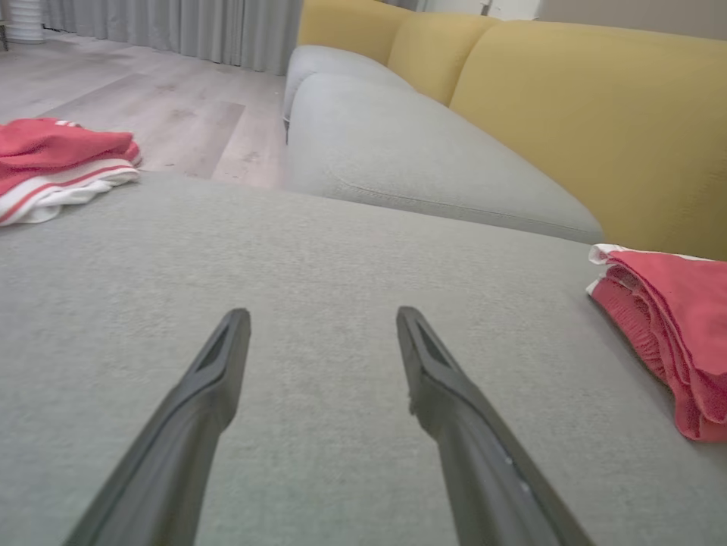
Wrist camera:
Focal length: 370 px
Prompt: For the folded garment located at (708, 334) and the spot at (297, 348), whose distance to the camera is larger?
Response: the folded garment located at (708, 334)

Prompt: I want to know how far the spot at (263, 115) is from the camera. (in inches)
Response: 80 in

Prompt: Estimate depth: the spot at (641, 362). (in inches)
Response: 11 in

